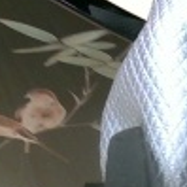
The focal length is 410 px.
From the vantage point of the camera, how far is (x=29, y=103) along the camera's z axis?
0.586ft

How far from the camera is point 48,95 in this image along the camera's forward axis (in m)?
0.174

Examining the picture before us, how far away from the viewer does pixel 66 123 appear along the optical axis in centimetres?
19.0

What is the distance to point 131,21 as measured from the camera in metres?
0.147

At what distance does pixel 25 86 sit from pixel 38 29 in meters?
0.033

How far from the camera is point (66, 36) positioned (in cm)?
14.6

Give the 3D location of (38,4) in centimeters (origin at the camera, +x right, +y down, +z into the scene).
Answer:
(-1.7, -2.8, 13.7)

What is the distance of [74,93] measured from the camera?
17.1cm

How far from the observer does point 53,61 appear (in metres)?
0.157

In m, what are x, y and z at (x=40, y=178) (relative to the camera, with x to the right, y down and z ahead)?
(-0.030, 0.049, 0.236)

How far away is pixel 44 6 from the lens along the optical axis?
0.449ft

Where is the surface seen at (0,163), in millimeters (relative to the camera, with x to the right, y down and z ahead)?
(-49, 38, 223)

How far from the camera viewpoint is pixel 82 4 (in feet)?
0.456

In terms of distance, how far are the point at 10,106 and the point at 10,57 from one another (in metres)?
0.031
